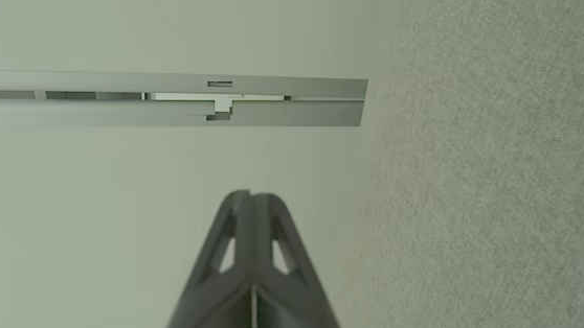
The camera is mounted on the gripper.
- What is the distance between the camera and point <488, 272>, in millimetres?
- 246 mm
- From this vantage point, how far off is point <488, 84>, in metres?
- 0.247 m
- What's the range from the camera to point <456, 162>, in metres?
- 0.276 m
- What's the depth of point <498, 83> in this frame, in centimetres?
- 23.8 cm
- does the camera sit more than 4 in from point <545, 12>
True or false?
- true
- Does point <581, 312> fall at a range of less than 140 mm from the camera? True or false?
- false
